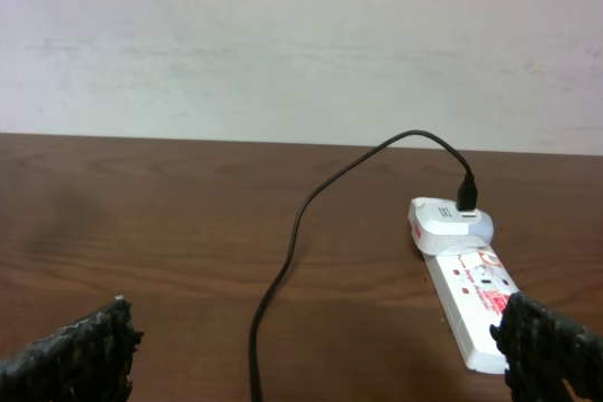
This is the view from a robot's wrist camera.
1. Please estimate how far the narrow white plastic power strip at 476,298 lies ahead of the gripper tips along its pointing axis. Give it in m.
0.159
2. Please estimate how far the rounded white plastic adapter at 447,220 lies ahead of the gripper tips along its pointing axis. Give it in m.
0.222
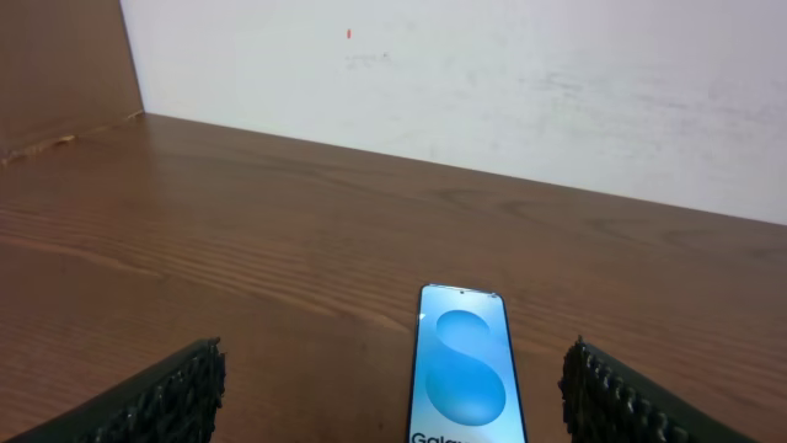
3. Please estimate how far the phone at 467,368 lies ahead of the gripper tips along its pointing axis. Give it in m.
0.141
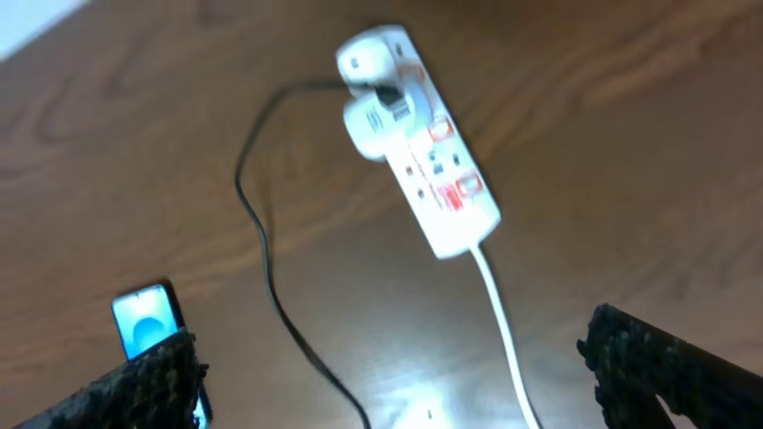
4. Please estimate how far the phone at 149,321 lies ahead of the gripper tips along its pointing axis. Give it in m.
0.248
